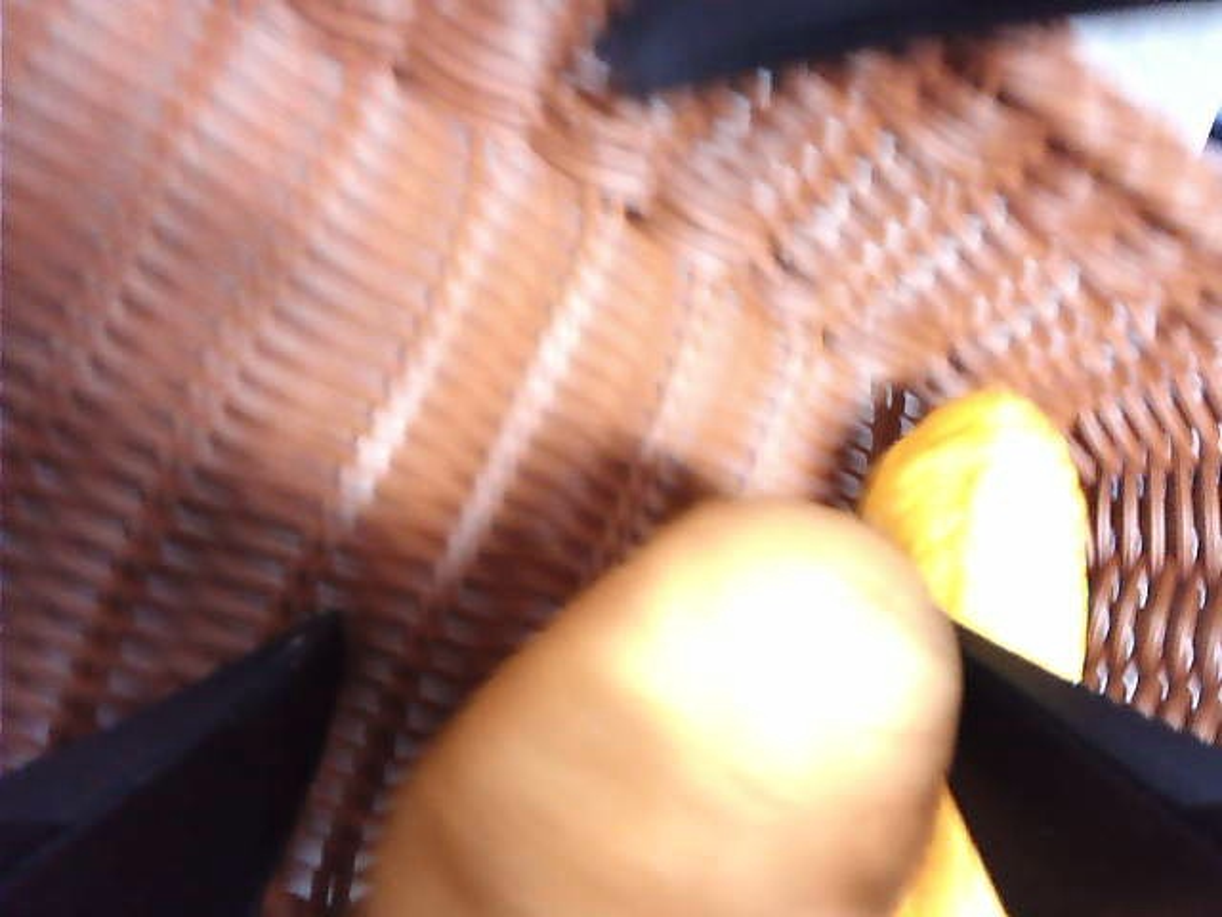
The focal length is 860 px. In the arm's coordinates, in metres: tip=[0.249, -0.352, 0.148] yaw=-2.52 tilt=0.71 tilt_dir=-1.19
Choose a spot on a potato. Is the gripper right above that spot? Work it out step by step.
Potato: at (726, 765)
Spot straight below the gripper: (625, 635)
Offset right in the image ≈ 0.000 m
Offset up in the image ≈ -0.019 m
Image right, in the arm's axes = (cos(yaw), sin(yaw)) = (cos(-2.52), sin(-2.52)) = (-0.813, -0.582)
Image up, in the arm's axes = (-sin(yaw), cos(yaw)) = (0.582, -0.813)
Move = offset right * image right + offset up * image up = 0.000 * (-0.813, -0.582) + (-0.019) * (0.582, -0.813) = (-0.011, 0.015) m
New position = tip + move = (0.249, -0.352) + (-0.011, 0.015) = (0.238, -0.337) m
Distance to move = sqrt((-0.011)^2 + 0.015^2) = 0.019 m
Lined up (within 0.02 m)? 0.019 < 0.02, so yes
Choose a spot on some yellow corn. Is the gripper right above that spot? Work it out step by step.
Yellow corn: at (993, 518)
Spot straight below the gripper: (625, 635)
Offset right in the image ≈ 0.057 m
Offset up in the image ≈ 0.017 m
Image right, in the arm's axes = (cos(yaw), sin(yaw)) = (cos(-2.52), sin(-2.52)) = (-0.813, -0.582)
Image up, in the arm's axes = (-sin(yaw), cos(yaw)) = (0.582, -0.813)
Move = offset right * image right + offset up * image up = 0.057 * (-0.813, -0.582) + 0.017 * (0.582, -0.813) = (-0.036, -0.047) m
New position = tip + move = (0.249, -0.352) + (-0.036, -0.047) = (0.213, -0.399) m
Distance to move = sqrt((-0.036)^2 + (-0.047)^2) = 0.059 m
Lined up (within 0.02 m)? 0.059 >= 0.02, so no
